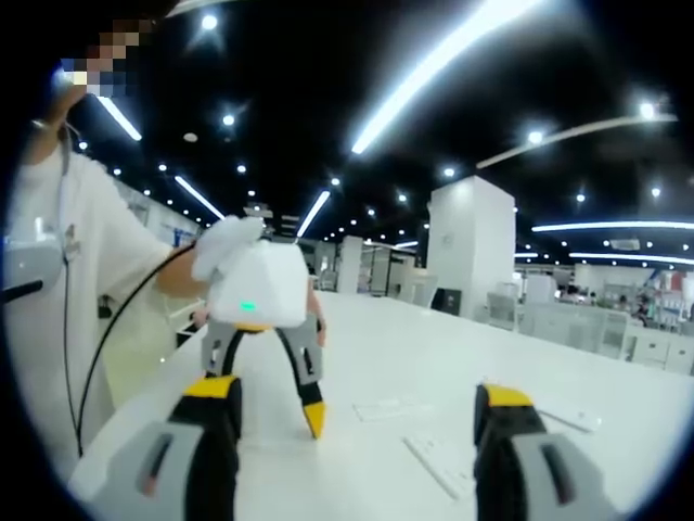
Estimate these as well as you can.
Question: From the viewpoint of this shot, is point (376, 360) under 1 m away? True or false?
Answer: True.

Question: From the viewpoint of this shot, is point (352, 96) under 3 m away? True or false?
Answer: True.

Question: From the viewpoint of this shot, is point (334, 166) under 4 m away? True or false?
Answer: True.

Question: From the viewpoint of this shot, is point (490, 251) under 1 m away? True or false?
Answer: False.

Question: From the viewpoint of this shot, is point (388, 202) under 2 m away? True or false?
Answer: False.

